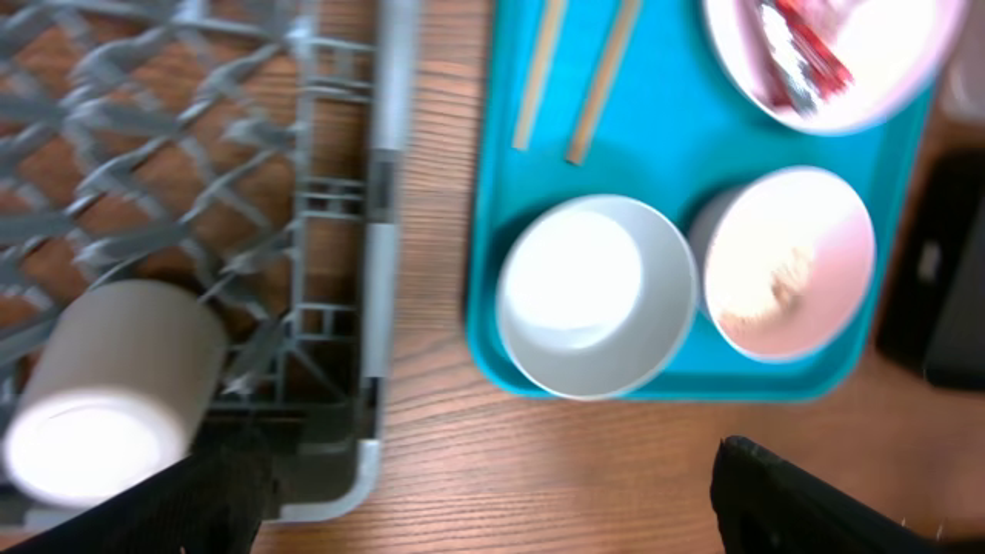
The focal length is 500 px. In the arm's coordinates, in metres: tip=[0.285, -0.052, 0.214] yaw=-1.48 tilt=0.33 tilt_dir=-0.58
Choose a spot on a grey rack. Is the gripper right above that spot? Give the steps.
Grey rack: at (323, 430)
Spot straight below the gripper: (416, 262)
Gap right in the image ≈ -0.056 m
Gap up in the image ≈ -0.084 m
Image right, in the arm's axes = (cos(yaw), sin(yaw)) = (cos(-1.48), sin(-1.48)) = (0.091, -0.996)
Image up, in the arm's axes = (-sin(yaw), cos(yaw)) = (0.996, 0.091)
Move = gap right * image right + gap up * image up = -0.056 * (0.091, -0.996) + (-0.084) * (0.996, 0.091) = (-0.089, 0.048) m
Goal = tip + move = (0.285, -0.052) + (-0.089, 0.048) = (0.196, -0.004) m
Length of the move = sqrt((-0.089)^2 + 0.048^2) = 0.101 m
Lined up (within 0.02 m)? 0.101 >= 0.02, so no
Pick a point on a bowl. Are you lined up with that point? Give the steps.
Bowl: at (781, 237)
Spot straight below the gripper: (416, 262)
Gap right in the image ≈ 0.243 m
Gap up in the image ≈ 0.014 m
Image right, in the arm's axes = (cos(yaw), sin(yaw)) = (cos(-1.48), sin(-1.48)) = (0.091, -0.996)
Image up, in the arm's axes = (-sin(yaw), cos(yaw)) = (0.996, 0.091)
Move = gap right * image right + gap up * image up = 0.243 * (0.091, -0.996) + 0.014 * (0.996, 0.091) = (0.036, -0.241) m
Goal = tip + move = (0.285, -0.052) + (0.036, -0.241) = (0.321, -0.293) m
Length of the move = sqrt(0.036^2 + (-0.241)^2) = 0.244 m
Lined up (within 0.02 m)? 0.244 >= 0.02, so no
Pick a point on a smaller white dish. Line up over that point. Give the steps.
Smaller white dish: at (596, 294)
Spot straight below the gripper: (416, 262)
Gap right in the image ≈ 0.114 m
Gap up in the image ≈ -0.022 m
Image right, in the arm's axes = (cos(yaw), sin(yaw)) = (cos(-1.48), sin(-1.48)) = (0.091, -0.996)
Image up, in the arm's axes = (-sin(yaw), cos(yaw)) = (0.996, 0.091)
Move = gap right * image right + gap up * image up = 0.114 * (0.091, -0.996) + (-0.022) * (0.996, 0.091) = (-0.012, -0.116) m
Goal = tip + move = (0.285, -0.052) + (-0.012, -0.116) = (0.273, -0.168) m
Length of the move = sqrt((-0.012)^2 + (-0.116)^2) = 0.117 m
Lined up already (within 0.02 m)? 0.117 >= 0.02, so no
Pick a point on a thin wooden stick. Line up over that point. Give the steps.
Thin wooden stick: at (624, 25)
Spot straight below the gripper: (416, 262)
Gap right in the image ≈ 0.123 m
Gap up in the image ≈ 0.141 m
Image right, in the arm's axes = (cos(yaw), sin(yaw)) = (cos(-1.48), sin(-1.48)) = (0.091, -0.996)
Image up, in the arm's axes = (-sin(yaw), cos(yaw)) = (0.996, 0.091)
Move = gap right * image right + gap up * image up = 0.123 * (0.091, -0.996) + 0.141 * (0.996, 0.091) = (0.152, -0.110) m
Goal = tip + move = (0.285, -0.052) + (0.152, -0.110) = (0.437, -0.162) m
Length of the move = sqrt(0.152^2 + (-0.110)^2) = 0.188 m
Lined up already (within 0.02 m)? 0.188 >= 0.02, so no
